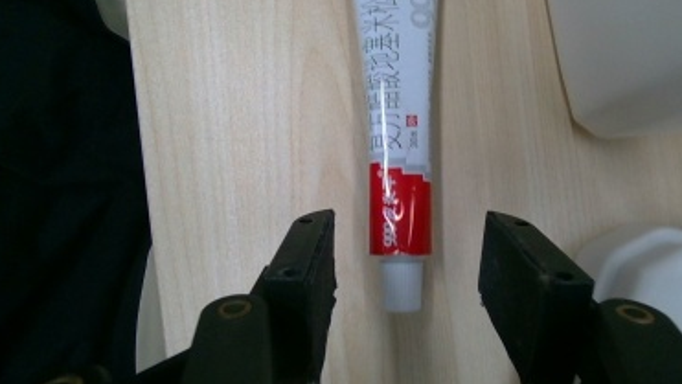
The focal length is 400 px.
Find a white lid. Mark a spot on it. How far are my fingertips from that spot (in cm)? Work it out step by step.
Where the fingertips would meet: at (400, 234), depth: about 11.2 cm
White lid: at (403, 271), depth: about 12.8 cm
Forward = object depth - fingertip depth = 12.8 - 11.2 = 1.6 cm
Right of the fingertips: about 0.2 cm
Down from the fingertips: about 1.3 cm
Total distance = sqrt(forward^2 + right^2 + down^2) = sqrt(1.6^2 + 0.2^2 + 1.3^2) = 2.1 cm
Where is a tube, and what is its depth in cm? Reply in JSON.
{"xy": [394, 13], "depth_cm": 13.3}
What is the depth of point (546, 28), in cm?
14.5
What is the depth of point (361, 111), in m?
0.146
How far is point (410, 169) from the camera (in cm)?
12.7
